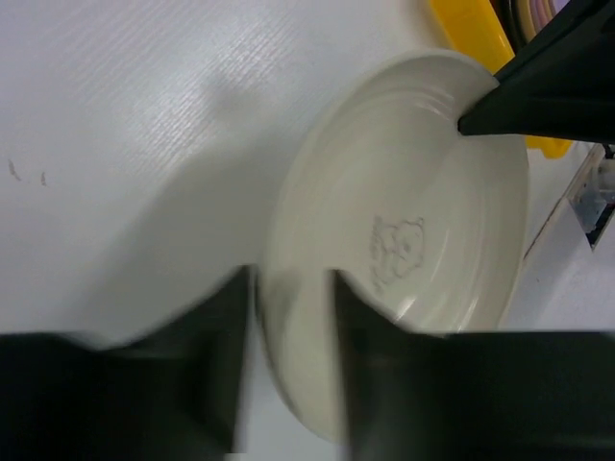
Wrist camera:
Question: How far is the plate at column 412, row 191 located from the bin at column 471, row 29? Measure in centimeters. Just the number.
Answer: 26.3

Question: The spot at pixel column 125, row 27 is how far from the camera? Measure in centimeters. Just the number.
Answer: 26.3

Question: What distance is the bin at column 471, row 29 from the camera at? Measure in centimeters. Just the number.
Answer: 37.4

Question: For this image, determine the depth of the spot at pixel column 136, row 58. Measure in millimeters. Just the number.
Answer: 269

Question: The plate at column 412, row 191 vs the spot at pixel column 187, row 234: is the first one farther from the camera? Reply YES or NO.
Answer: NO

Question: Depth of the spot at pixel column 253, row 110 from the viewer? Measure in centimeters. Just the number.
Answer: 31.4

